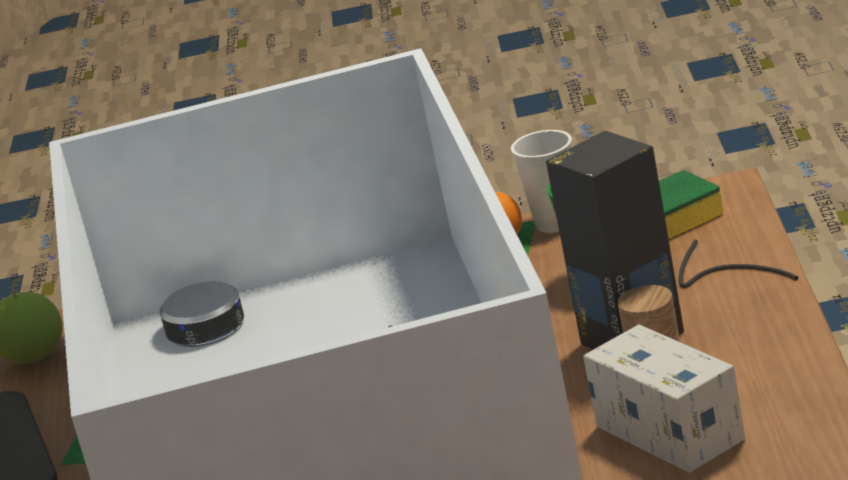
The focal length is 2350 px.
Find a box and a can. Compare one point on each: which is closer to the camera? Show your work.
Box: at (665, 397), depth ≈ 203.6 cm
Can: at (202, 313), depth ≈ 243.0 cm
Depths: 203.6 < 243.0
Answer: box
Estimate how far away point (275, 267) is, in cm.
253.3
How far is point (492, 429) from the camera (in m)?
1.977
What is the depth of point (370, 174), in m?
2.508
